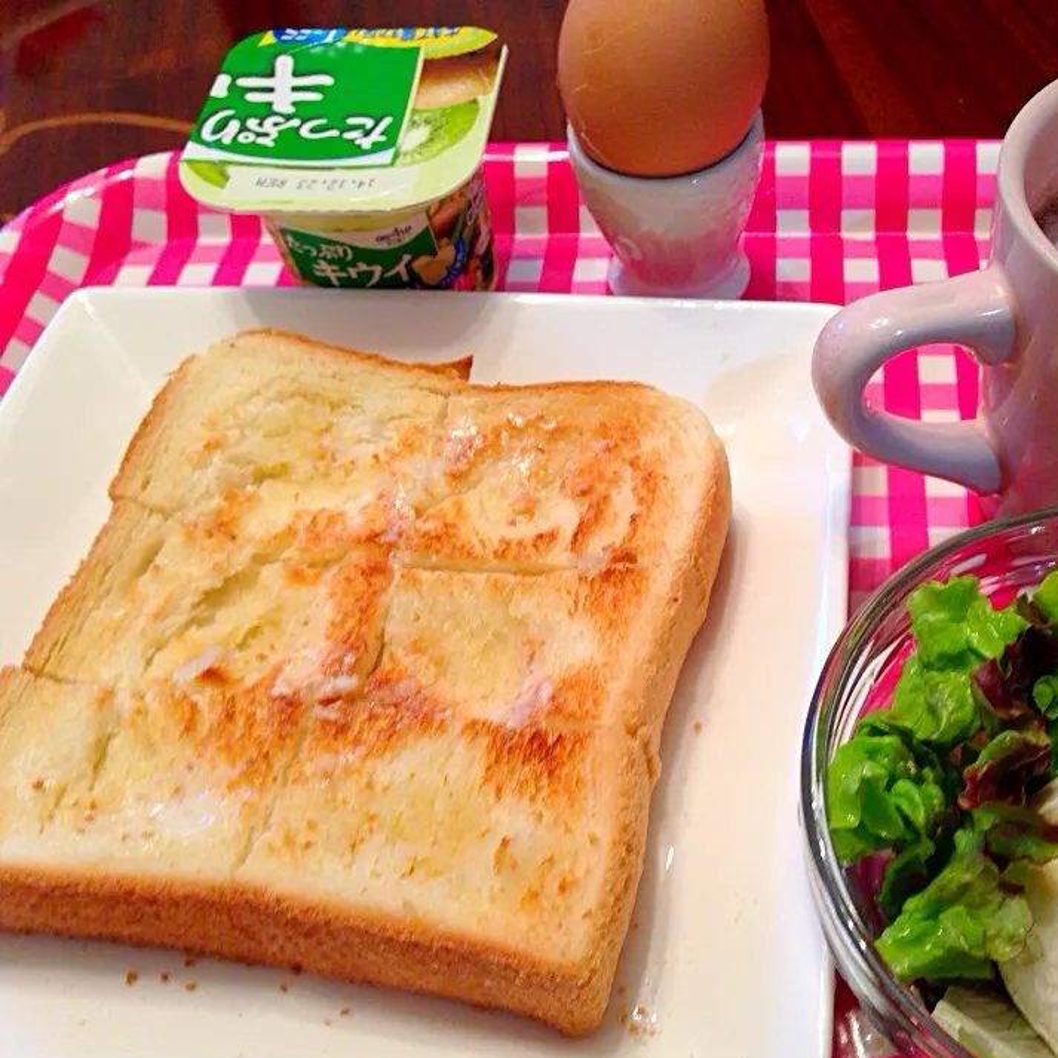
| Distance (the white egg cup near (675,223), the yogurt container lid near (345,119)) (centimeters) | 8 |
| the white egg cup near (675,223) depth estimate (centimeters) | 43 |
